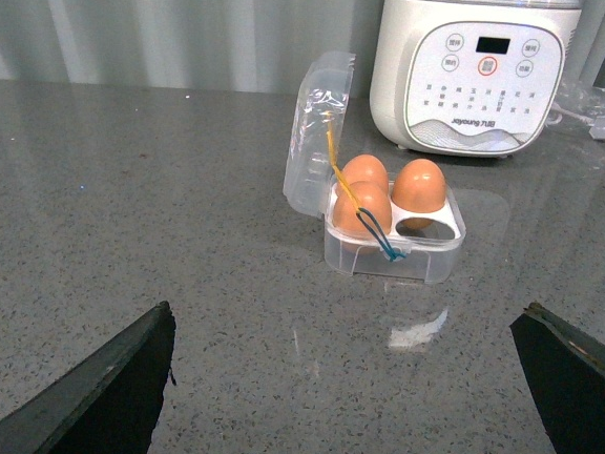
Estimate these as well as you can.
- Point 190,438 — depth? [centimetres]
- 20 centimetres
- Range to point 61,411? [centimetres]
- 7 centimetres
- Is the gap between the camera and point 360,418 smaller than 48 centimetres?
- yes
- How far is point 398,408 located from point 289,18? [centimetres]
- 62 centimetres
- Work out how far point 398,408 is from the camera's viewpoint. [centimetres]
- 21 centimetres
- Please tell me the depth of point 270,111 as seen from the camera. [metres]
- 0.63 metres
